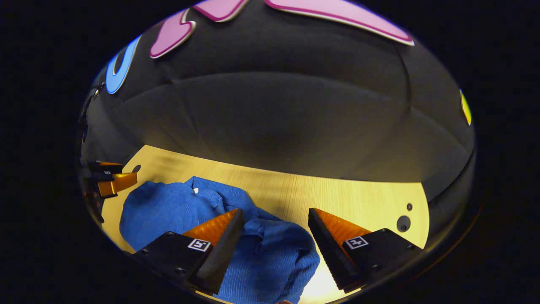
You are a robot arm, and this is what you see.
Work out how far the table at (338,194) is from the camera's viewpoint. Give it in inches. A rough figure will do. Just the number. 10
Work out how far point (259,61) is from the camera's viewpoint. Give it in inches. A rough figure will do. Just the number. 4
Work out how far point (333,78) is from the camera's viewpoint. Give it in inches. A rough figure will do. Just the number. 4
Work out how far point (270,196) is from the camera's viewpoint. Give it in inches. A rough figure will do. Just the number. 10
